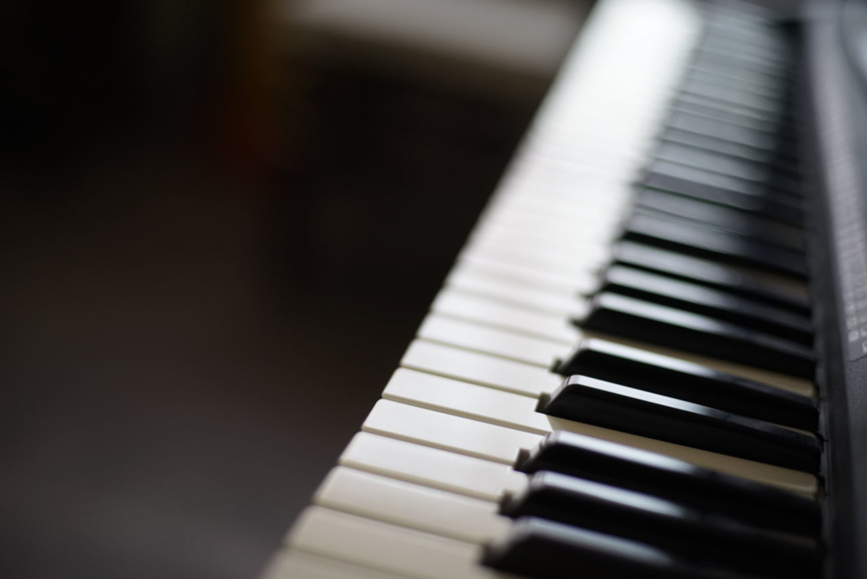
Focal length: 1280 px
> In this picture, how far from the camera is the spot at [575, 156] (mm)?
547
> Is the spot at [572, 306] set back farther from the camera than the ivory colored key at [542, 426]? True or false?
True
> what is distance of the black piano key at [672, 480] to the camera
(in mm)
360
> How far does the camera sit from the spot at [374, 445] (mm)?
367
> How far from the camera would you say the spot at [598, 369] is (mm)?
405
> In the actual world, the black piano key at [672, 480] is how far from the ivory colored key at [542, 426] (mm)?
44
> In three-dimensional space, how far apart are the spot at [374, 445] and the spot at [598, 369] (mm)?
81
